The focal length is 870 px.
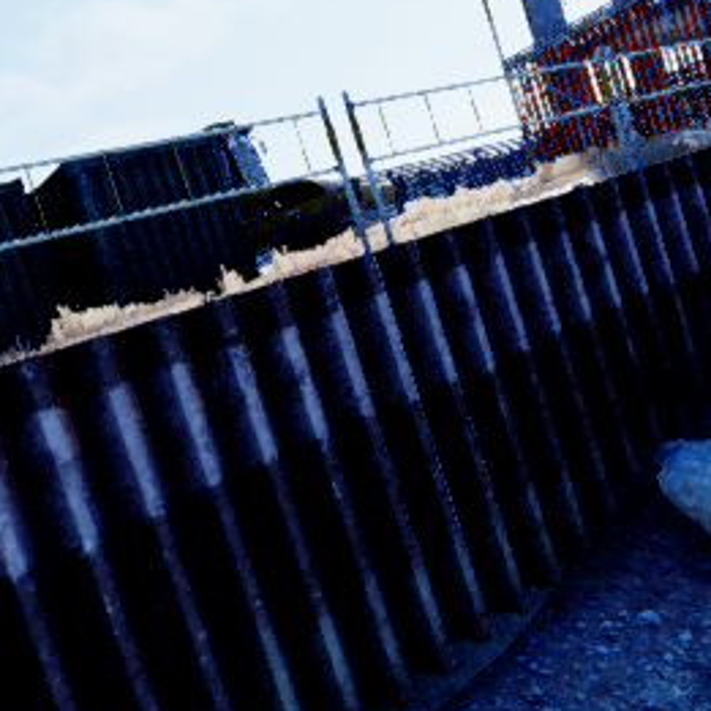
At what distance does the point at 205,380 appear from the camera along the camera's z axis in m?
6.17

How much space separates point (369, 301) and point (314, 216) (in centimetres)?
944

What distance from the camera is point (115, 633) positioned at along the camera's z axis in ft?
17.4

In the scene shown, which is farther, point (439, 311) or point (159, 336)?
point (439, 311)

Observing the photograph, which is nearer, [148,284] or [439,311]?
[439,311]

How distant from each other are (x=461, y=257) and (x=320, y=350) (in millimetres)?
1752

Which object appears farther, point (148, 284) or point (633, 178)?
point (148, 284)

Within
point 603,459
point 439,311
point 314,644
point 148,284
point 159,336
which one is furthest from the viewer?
point 148,284

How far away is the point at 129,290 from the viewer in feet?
38.2

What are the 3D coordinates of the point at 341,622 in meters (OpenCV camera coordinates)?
(-0.14, 2.05, 6.64)

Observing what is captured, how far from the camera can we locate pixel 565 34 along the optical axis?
21.9 m

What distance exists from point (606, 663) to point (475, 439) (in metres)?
1.98

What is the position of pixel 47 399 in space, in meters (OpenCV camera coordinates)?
(-1.95, 0.28, 5.23)

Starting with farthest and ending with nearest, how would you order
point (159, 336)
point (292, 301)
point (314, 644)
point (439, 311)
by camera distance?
point (439, 311) → point (292, 301) → point (314, 644) → point (159, 336)

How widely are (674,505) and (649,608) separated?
1.36 m

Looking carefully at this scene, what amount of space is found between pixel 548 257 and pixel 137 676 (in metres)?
5.57

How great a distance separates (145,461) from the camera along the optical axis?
5612mm

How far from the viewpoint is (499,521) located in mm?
7699

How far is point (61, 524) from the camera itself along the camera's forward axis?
206 inches

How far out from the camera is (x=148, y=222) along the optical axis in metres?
12.0

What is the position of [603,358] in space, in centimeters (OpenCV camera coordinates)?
(230, 5, 895)

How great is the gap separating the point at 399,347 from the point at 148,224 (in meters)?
6.02

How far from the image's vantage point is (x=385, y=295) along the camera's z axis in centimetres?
725
